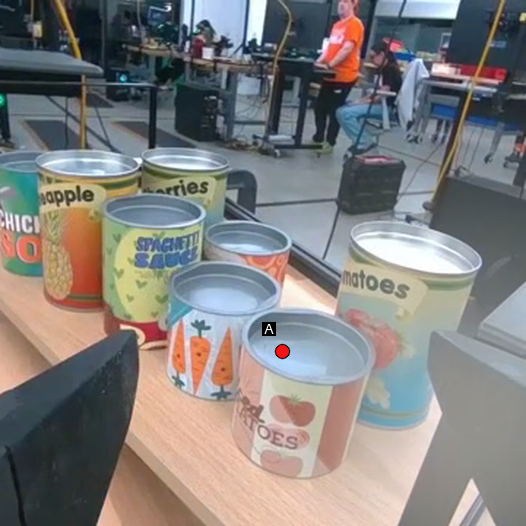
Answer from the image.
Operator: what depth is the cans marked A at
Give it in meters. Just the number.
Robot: 0.233
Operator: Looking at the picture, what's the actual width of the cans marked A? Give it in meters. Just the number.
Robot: 0.057
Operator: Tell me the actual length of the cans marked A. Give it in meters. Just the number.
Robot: 0.082
